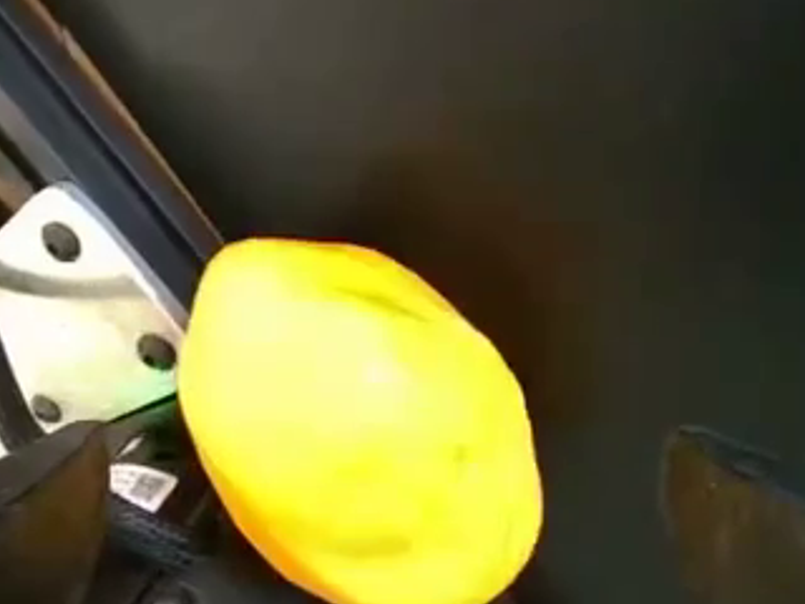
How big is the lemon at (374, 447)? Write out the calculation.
Actual size: about 6.9 cm
Endpoints: (205, 278), (509, 582)
Size in the image = sqrt((509 - 205)^2 + (582 - 278)^2) = 430 px
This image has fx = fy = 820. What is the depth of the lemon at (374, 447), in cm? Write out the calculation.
Depth = focal length * actual size / size in the image = 820 * 6.9 / 430 = 13.2 cm
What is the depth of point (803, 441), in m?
0.139
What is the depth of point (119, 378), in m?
0.183
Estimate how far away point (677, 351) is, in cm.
14.0
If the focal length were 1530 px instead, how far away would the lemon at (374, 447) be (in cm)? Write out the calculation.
Depth = focal length * actual size / size in the image = 1530 * 6.9 / 430 = 24.6 cm
